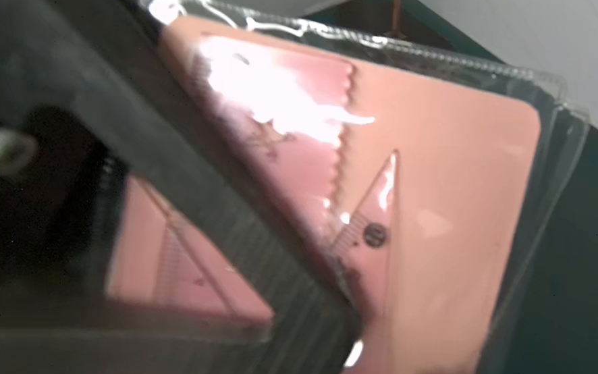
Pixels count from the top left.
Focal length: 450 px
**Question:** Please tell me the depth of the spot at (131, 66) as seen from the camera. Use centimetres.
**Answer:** 8.1 centimetres.

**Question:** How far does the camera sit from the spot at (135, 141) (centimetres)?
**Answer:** It's 7.8 centimetres away.

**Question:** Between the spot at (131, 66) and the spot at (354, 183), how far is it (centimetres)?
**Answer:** Around 4.1 centimetres.

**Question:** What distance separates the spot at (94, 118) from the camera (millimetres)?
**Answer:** I'd say 77 millimetres.

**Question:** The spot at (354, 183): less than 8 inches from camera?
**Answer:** Yes.

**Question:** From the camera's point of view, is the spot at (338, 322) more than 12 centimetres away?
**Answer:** No.

